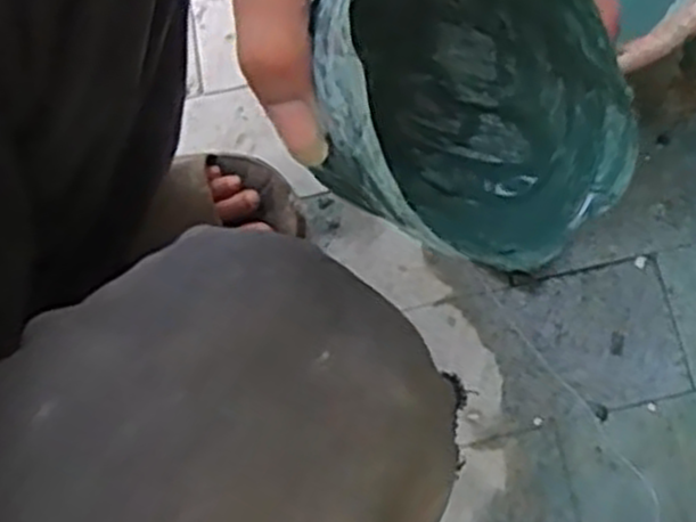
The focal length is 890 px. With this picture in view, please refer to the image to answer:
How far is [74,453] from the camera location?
25.1cm

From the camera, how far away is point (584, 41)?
0.232 meters

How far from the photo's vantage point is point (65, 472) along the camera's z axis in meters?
0.253

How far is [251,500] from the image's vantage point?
23.5 cm

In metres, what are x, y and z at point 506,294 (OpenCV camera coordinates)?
(0.114, 0.024, 0.633)

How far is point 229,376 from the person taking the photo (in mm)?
242

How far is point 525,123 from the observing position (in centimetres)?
27.5

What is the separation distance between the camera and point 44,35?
36.3cm

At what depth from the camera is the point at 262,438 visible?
0.239 m

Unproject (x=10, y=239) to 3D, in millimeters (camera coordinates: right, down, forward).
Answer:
(-162, -12, 464)

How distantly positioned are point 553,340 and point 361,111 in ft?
1.453

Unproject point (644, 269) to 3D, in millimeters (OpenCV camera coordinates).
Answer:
(213, 7, 620)

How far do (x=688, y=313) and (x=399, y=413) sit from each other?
1.365 ft

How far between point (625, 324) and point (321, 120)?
0.435 metres

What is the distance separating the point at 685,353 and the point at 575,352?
76 millimetres

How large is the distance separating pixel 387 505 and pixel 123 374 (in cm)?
7.9

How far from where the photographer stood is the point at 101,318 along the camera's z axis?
266 mm

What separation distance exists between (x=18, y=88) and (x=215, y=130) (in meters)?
0.332
